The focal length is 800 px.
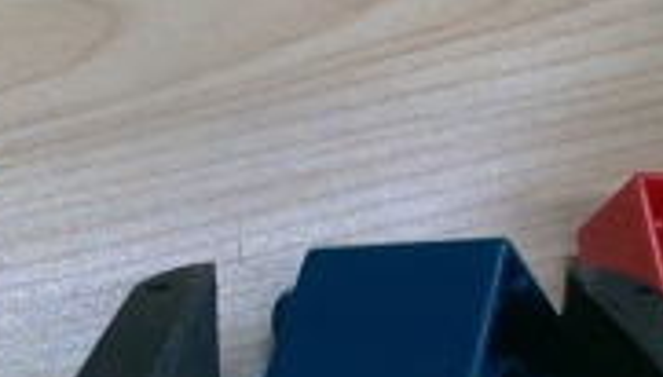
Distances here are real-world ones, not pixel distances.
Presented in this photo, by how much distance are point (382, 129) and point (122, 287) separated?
5.0cm

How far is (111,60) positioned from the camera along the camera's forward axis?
131 mm

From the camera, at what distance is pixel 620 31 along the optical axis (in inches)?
6.05

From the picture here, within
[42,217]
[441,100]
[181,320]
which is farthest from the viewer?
[441,100]

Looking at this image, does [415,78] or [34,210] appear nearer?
[34,210]

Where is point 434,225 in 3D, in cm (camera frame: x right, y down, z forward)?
(1.6, 0.6, 12.7)

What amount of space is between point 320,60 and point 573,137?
45mm

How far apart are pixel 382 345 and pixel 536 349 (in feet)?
0.060

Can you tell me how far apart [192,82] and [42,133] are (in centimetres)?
2.5

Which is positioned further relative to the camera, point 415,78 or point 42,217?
point 415,78

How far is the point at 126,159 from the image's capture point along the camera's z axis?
123 millimetres

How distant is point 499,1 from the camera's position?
152 mm

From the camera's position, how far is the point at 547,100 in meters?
0.143

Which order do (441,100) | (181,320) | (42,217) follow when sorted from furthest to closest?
(441,100)
(42,217)
(181,320)

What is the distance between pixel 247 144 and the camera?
0.421ft

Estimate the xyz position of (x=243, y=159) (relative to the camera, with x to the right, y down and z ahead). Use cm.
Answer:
(-1.4, -0.4, 12.7)

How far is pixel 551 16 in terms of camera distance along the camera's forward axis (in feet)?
0.500

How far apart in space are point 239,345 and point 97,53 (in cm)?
5.4

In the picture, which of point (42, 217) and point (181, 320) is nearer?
point (181, 320)

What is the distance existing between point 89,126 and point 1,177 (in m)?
0.015

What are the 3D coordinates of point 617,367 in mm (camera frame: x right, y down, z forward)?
(28, 18, 78)

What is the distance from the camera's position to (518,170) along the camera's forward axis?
135 millimetres

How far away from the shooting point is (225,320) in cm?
11.4
